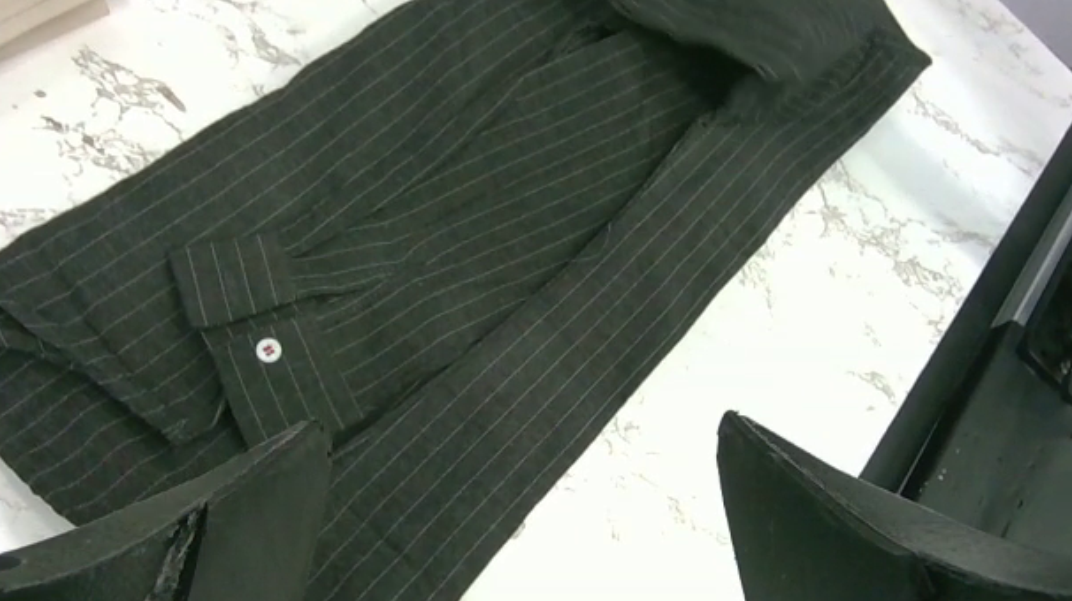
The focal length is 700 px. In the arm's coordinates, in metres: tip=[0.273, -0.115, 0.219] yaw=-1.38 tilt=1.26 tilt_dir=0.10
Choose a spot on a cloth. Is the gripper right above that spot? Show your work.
Cloth: at (437, 250)
Going straight down, the gripper lands at: (421, 534)
Error right in the image ≈ 0.001 m
Error up in the image ≈ 0.152 m
Image right, in the arm's axes = (cos(yaw), sin(yaw)) = (cos(-1.38), sin(-1.38)) = (0.190, -0.982)
Image up, in the arm's axes = (-sin(yaw), cos(yaw)) = (0.982, 0.190)
Move = error right · image right + error up · image up = 0.001 · (0.190, -0.982) + 0.152 · (0.982, 0.190) = (0.149, 0.028) m
Target = tip + move = (0.273, -0.115) + (0.149, 0.028) = (0.422, -0.087) m
Distance to move = √(0.149² + 0.028²) = 0.152 m
Lined up (within 0.02 m)? 0.152 ≥ 0.02, so no
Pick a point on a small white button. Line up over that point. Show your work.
Small white button: at (268, 350)
Going straight down, the gripper lands at: (421, 534)
Error right in the image ≈ -0.078 m
Error up in the image ≈ 0.080 m
Image right, in the arm's axes = (cos(yaw), sin(yaw)) = (cos(-1.38), sin(-1.38)) = (0.190, -0.982)
Image up, in the arm's axes = (-sin(yaw), cos(yaw)) = (0.982, 0.190)
Move = error right · image right + error up · image up = -0.078 · (0.190, -0.982) + 0.080 · (0.982, 0.190) = (0.064, 0.092) m
Target = tip + move = (0.273, -0.115) + (0.064, 0.092) = (0.337, -0.023) m
Distance to move = √(0.064² + 0.092²) = 0.112 m
Lined up before moving (within 0.02 m)? 0.112 ≥ 0.02, so no
